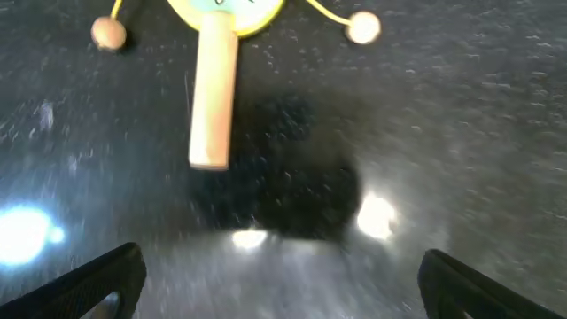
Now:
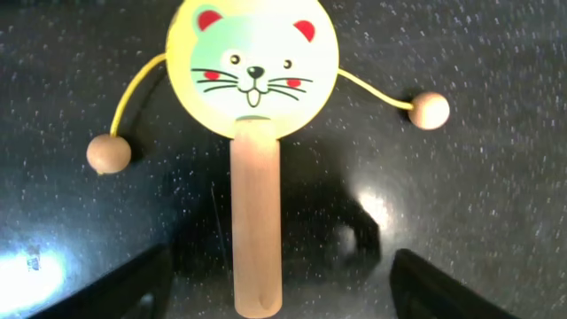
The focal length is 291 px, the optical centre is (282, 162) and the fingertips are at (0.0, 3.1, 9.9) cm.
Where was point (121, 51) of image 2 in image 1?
out of view
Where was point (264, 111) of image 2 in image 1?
[226, 8]
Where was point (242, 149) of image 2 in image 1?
[206, 35]
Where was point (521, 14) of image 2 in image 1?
out of view
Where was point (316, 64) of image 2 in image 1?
out of view
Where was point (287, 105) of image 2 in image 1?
[244, 5]
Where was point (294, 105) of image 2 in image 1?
[250, 6]
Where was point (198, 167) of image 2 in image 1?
[177, 56]
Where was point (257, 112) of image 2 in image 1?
[220, 9]
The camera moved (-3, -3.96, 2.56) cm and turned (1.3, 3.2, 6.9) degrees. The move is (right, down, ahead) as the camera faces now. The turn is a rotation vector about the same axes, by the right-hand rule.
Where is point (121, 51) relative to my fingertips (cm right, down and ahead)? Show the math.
In image 1: out of view, so can't triangulate
Depth ~ 9.7 cm
Right of the camera = (x - centre x) * depth / focal length = (121 - 282) * 9.7 / 291 = -5.4 cm
Down from the camera = (y - centre y) * depth / focal length = (51 - 162) * 9.7 / 291 = -3.7 cm
From the fingertips = (right, down, depth) - fingertips = (-5.4, -3.7, 9.7) - (0.0, 3.1, 9.9) = (-5.4, -6.8, -0.2) cm
Would the fingertips close on that exact spot? no
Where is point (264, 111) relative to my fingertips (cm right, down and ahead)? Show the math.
In image 1: (226, 8)
Lens distortion: small
Without the rotation = (226, 8) rotated by (-1.3, -3.2, -6.9) degrees = (192, 23)
Shift in y = 23 - 111 = -88 px
Pixels from centre = 23 - 162 = -139 px
Depth = (focal length * move down - pixels from centre * move ahead) / shift = (291 * (-3.96) - (-139) * 2.56) / (-88) = (-1152.36 - (-355.84)) / (-88) = -796.52 / (-88) = 9.1 cm
Right of the camera = (x - centre x) * depth / focal length = (264 - 282) * 9.1 / 291 = -0.6 cm
Down from the camera = (y - centre y) * depth / focal length = (111 - 162) * 9.1 / 291 = -1.6 cm
From the fingertips = (right, down, depth) - fingertips = (-0.6, -1.6, 9.1) - (0.0, 3.1, 9.9) = (-0.6, -4.7, -0.8) cm
Would the fingertips close on that exact spot? no
